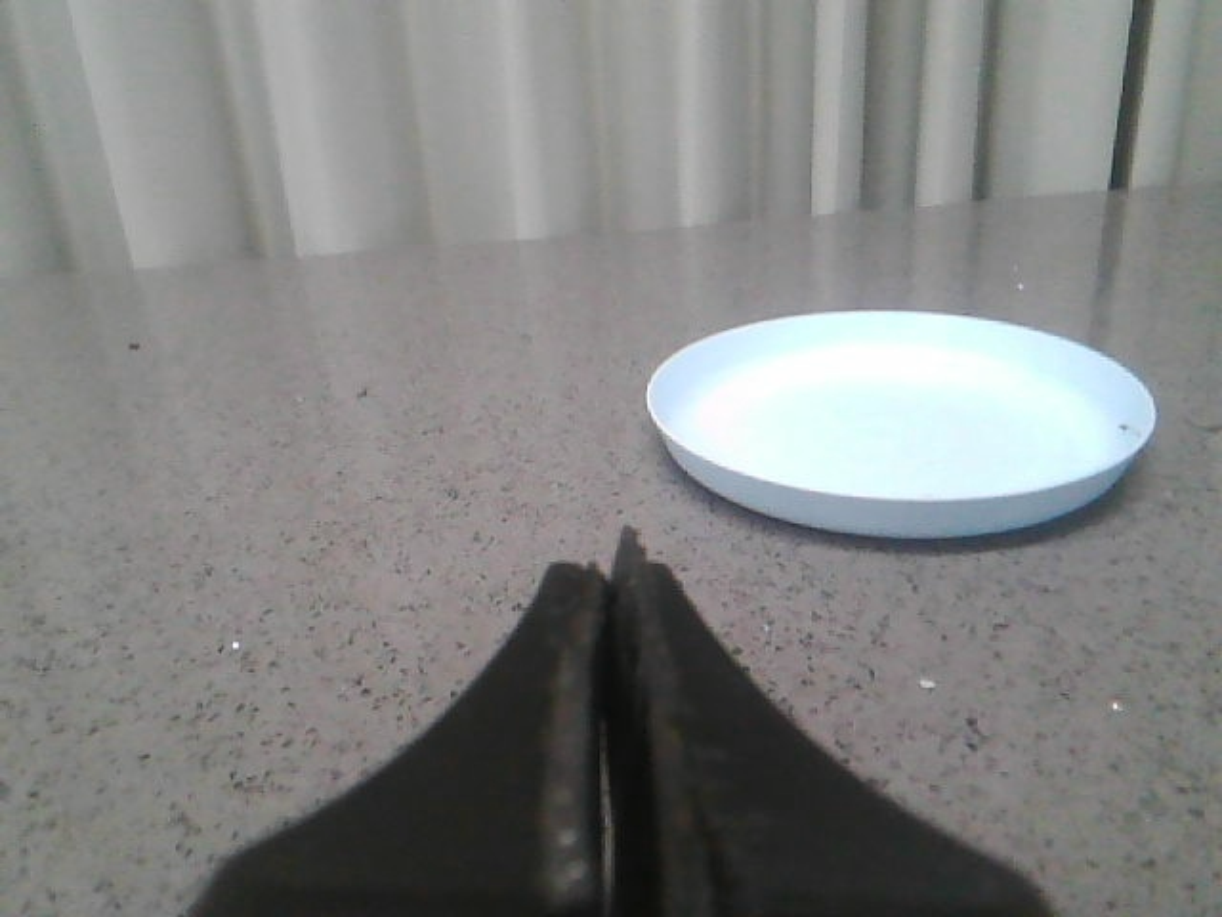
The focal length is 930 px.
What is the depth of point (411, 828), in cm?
6.3
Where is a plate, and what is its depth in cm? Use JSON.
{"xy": [902, 425], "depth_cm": 37.7}
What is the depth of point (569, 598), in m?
0.107
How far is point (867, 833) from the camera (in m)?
0.065
